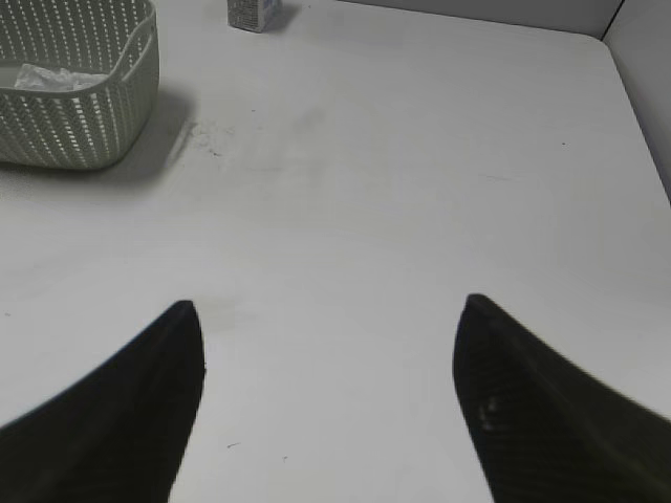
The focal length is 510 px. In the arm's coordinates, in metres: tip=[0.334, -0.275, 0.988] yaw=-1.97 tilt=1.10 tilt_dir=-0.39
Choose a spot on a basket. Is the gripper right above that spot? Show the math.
Basket: at (73, 130)
Going straight down, the gripper lands: below the image
Offset right in the image ≈ -0.184 m
Offset up in the image ≈ 0.241 m
Image right, in the arm's axes = (cos(yaw), sin(yaw)) = (cos(-1.97), sin(-1.97)) = (-0.389, -0.921)
Image up, in the arm's axes = (-sin(yaw), cos(yaw)) = (0.921, -0.389)
Move = offset right × image right + offset up × image up = -0.184 × (-0.389, -0.921) + 0.241 × (0.921, -0.389) = (0.294, 0.076) m
Target = tip + move = (0.334, -0.275) + (0.294, 0.076) = (0.628, -0.199) m
Length of the move = √(0.294² + 0.076²) = 0.304 m
Lined up (within 0.02 m)? 0.304 ≥ 0.02, so no
